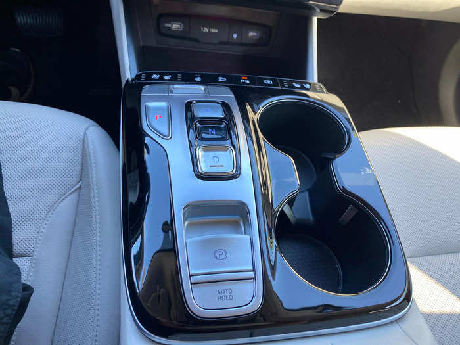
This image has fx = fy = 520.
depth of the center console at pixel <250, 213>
400 millimetres
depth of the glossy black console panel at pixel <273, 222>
406 millimetres
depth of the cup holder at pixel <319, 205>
473 millimetres
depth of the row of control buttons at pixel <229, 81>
486 millimetres
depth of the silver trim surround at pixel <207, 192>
396 millimetres
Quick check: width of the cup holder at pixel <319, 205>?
76 millimetres
